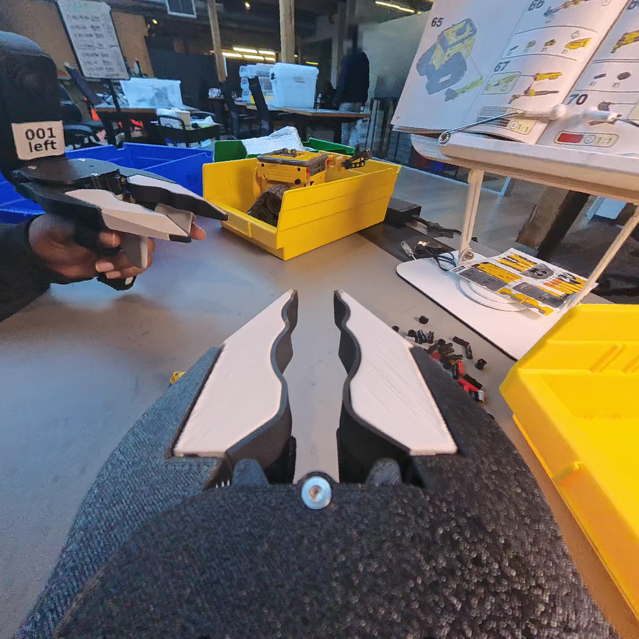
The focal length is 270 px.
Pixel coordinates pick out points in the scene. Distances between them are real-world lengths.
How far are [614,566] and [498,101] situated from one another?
0.335 m

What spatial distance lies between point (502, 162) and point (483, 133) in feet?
0.118

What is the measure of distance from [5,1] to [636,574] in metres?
7.355

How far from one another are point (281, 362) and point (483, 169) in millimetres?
307

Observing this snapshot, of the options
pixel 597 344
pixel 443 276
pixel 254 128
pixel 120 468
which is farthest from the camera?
pixel 254 128

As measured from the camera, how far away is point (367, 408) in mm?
73

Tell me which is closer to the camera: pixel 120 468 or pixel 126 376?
pixel 120 468

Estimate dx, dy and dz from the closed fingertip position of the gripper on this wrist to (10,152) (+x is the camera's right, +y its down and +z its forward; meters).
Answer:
(-0.255, -0.123, 0.069)

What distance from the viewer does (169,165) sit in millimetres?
447

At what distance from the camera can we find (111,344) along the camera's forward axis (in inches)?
10.31

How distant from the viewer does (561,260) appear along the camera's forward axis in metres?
1.985

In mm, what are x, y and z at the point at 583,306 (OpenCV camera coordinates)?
(156, -8, 158)

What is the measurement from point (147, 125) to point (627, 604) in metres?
2.741

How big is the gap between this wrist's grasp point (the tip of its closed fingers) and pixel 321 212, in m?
0.291

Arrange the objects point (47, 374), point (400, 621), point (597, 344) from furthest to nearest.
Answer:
point (47, 374), point (597, 344), point (400, 621)

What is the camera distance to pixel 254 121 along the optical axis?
3.884 m

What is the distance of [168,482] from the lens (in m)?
0.056

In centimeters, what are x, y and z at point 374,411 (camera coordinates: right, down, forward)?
(1.5, 2.5, 7.2)

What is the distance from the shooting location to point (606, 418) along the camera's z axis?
0.212 m

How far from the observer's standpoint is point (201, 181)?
53.8 cm

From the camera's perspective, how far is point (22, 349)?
0.830ft

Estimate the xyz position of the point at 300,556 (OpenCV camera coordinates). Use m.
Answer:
(-0.003, 0.039, 0.044)

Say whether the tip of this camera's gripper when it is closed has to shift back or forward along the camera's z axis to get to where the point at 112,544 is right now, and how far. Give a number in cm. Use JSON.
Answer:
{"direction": "back", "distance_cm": 10.5}

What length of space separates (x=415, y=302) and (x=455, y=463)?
0.293 m

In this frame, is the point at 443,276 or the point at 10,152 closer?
the point at 10,152

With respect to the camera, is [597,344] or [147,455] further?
[597,344]

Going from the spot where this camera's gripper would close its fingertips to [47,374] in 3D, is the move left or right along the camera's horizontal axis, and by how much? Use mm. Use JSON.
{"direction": "left", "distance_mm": 237}
